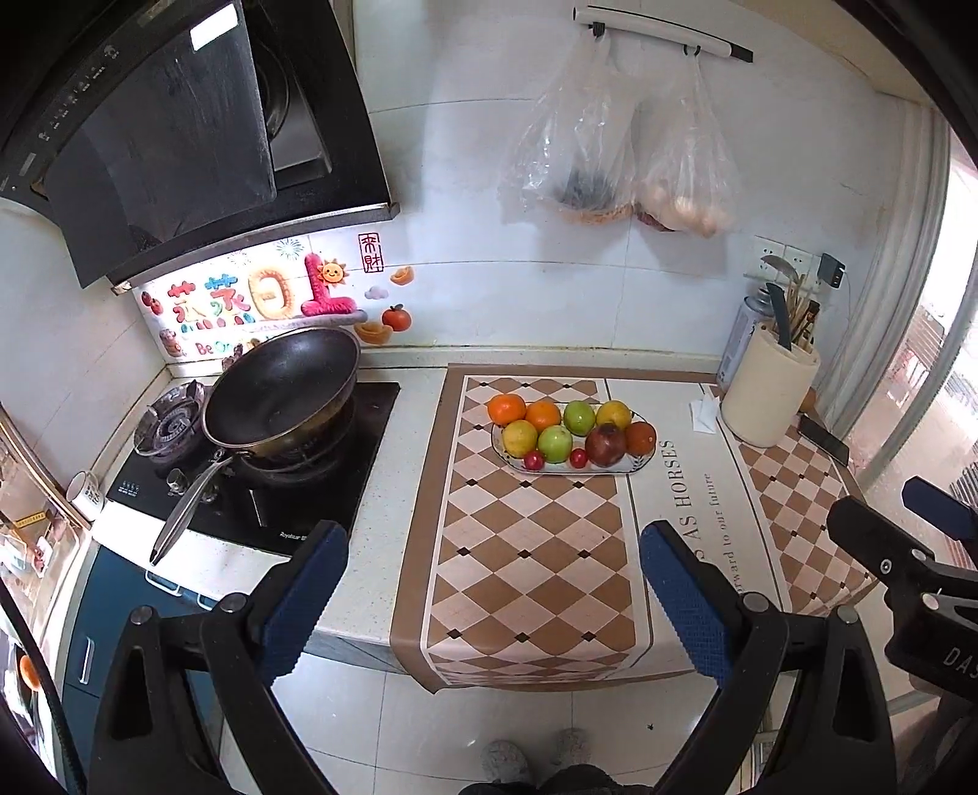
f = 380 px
[INFO] spatial distance the cream utensil holder located at (767,392) to the dark red pomegranate located at (606,445): 12.9 inches
[INFO] farther from viewpoint the dark red pomegranate vs the black wok: the black wok
[INFO] the dark red pomegranate width, estimated: 2.5 inches
[INFO] distance camera to the cream utensil holder: 21.1 inches
